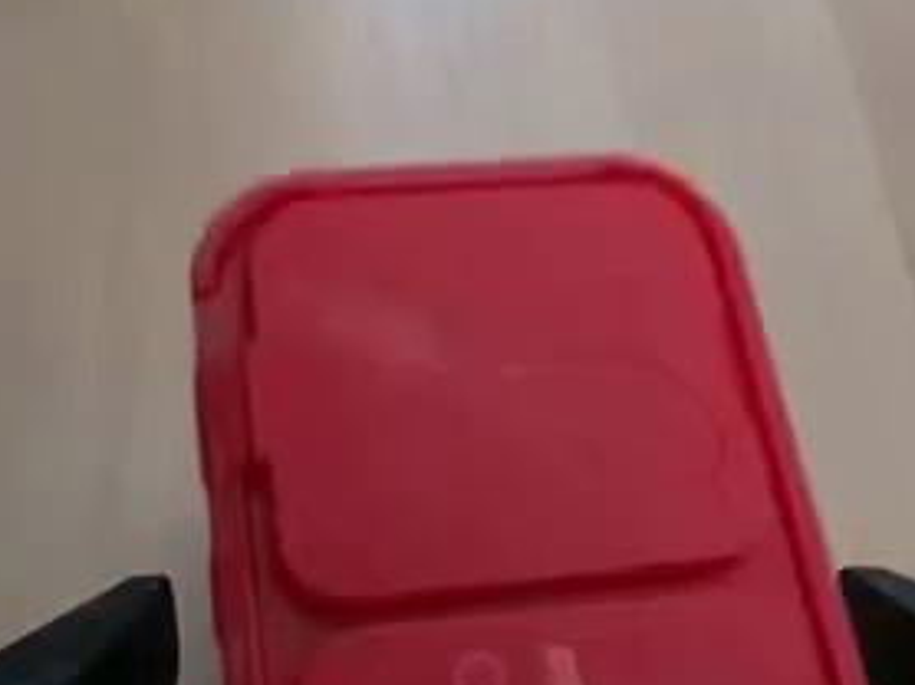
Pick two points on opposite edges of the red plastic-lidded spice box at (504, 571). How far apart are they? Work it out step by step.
Actual size ≈ 4.5 cm
Edge pixels: (212, 619), (816, 520)
Apparent size = sqrt((816 - 212)^2 + (619 - 520)^2) = 612 px
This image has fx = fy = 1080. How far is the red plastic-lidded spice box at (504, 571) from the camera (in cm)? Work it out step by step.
Depth = focal length * actual size / apparent size = 1080 * 4.5 / 612 = 7.9 cm
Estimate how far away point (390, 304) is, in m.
0.082
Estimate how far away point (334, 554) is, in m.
0.074
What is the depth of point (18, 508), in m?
0.159
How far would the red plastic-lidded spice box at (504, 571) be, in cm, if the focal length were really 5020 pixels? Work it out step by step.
Depth = focal length * actual size / apparent size = 5020 * 4.5 / 612 = 36.9 cm
